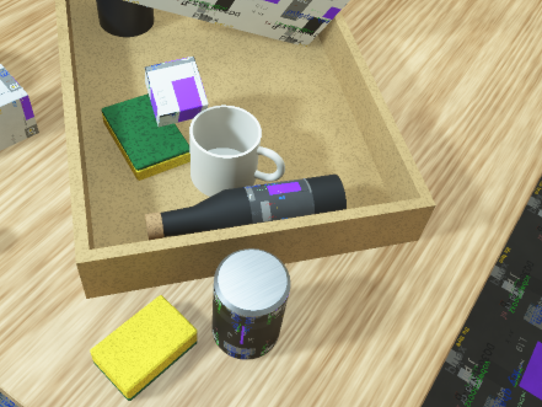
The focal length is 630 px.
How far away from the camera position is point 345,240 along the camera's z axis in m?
0.736

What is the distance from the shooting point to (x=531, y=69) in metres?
1.006

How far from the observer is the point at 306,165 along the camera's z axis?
835 millimetres

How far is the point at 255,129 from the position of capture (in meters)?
0.774

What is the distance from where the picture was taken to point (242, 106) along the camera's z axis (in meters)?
0.890

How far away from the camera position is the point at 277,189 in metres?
0.730

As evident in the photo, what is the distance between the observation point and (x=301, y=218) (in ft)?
2.278

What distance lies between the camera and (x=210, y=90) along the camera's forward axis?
903mm

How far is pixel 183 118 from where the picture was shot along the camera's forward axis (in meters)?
0.784

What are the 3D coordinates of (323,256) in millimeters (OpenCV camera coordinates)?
(64, 63, 754)

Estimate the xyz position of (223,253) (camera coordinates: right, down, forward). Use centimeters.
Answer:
(-5.2, 5.5, 69.2)

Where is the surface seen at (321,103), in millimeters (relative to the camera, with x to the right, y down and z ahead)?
(74, -145, 908)
